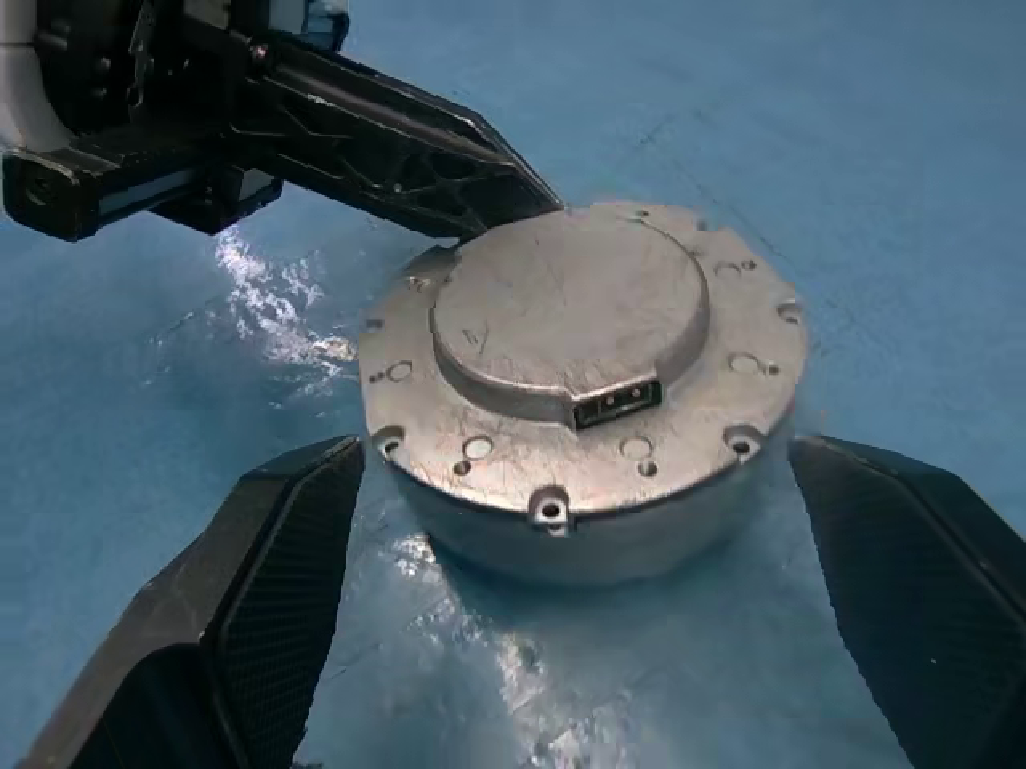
1. Does the lid at pixel (573, 313) fit in 20 centimeters of space side to side?
Yes.
2. Depth to the lid at pixel (573, 313), please. (Unit: cm) No need to be exact. Leave out the unit.
12
